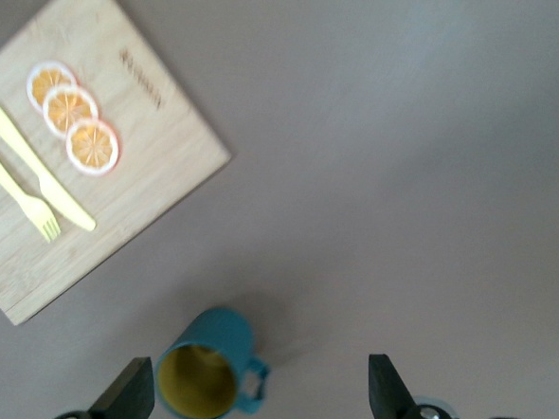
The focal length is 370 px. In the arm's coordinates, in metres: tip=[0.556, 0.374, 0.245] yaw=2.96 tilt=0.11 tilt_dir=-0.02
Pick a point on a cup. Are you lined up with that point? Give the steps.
Cup: pixel (200, 373)
Where the gripper would land: (298, 253)
Error right in the image ≈ -0.109 m
Error up in the image ≈ -0.132 m
Image right, in the arm's axes = (cos(yaw), sin(yaw)) = (cos(2.96), sin(2.96)) = (-0.984, 0.181)
Image up, in the arm's axes = (-sin(yaw), cos(yaw)) = (-0.181, -0.984)
Move = error right * image right + error up * image up = -0.109 * (-0.984, 0.181) + (-0.132) * (-0.181, -0.984) = (0.131, 0.110) m
Goal = tip + move = (0.556, 0.374) + (0.131, 0.110) = (0.687, 0.484) m
Distance to move = sqrt(0.131^2 + 0.110^2) = 0.171 m
Lined up (within 0.02 m)? 0.171 >= 0.02, so no
